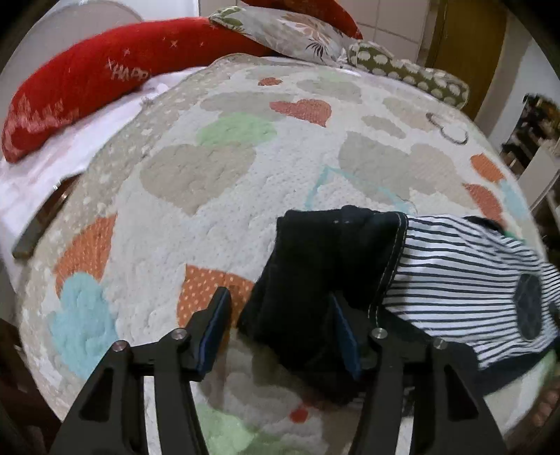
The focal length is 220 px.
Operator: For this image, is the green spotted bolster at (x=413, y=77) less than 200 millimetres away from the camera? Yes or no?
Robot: no
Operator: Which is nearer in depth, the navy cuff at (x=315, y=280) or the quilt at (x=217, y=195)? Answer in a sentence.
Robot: For the navy cuff at (x=315, y=280) versus the quilt at (x=217, y=195), closer to the camera is the navy cuff.
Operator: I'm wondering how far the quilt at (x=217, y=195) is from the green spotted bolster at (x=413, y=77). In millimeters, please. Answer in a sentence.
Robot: In the real scene, the green spotted bolster at (x=413, y=77) and the quilt at (x=217, y=195) are separated by 677 millimetres, point to point.
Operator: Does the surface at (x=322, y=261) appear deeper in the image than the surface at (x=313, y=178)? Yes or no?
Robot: no
